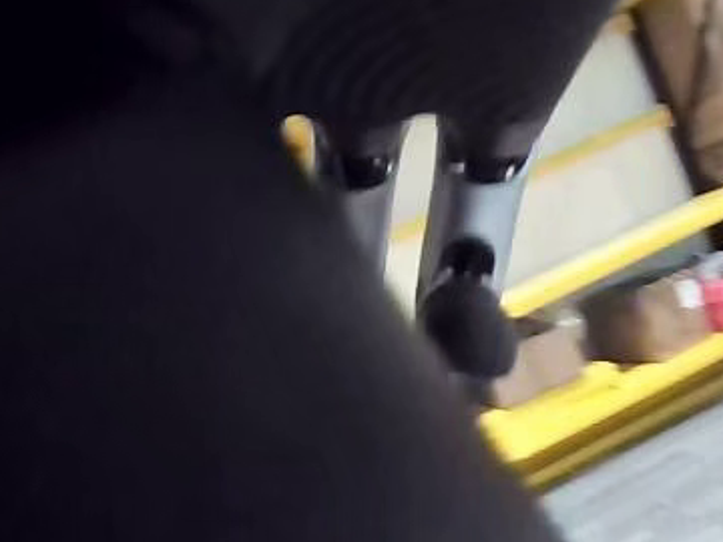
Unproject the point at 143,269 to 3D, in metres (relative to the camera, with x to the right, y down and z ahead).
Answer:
(-0.022, 0.000, 0.063)

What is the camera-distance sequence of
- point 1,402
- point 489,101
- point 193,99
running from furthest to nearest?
point 489,101, point 193,99, point 1,402

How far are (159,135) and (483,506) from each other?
2.14 inches

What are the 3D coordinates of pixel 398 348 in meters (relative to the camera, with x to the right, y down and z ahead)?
(0.004, 0.009, 0.072)

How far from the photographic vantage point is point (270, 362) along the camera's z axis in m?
0.06

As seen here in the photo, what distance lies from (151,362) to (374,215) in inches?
3.36

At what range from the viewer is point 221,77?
76 millimetres

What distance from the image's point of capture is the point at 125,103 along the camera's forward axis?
0.231ft

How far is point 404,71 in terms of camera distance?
8.8 cm

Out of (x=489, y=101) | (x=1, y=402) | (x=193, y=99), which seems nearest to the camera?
(x=1, y=402)

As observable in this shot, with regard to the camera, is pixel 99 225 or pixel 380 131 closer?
pixel 99 225

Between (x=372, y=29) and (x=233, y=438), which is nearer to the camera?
(x=233, y=438)

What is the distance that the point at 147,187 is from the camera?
0.220 ft

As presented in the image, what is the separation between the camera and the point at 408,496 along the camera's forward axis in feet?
0.21

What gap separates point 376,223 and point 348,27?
0.06 meters

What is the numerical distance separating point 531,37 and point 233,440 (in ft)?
0.21

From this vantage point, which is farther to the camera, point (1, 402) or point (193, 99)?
point (193, 99)

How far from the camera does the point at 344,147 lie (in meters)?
0.11

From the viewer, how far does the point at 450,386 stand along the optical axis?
77mm

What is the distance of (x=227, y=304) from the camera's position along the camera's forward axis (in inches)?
2.53

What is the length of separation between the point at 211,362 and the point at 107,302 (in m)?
0.01

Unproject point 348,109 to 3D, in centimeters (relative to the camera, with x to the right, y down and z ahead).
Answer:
(-0.2, -2.2, 9.1)

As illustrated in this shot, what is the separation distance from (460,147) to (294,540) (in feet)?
0.27
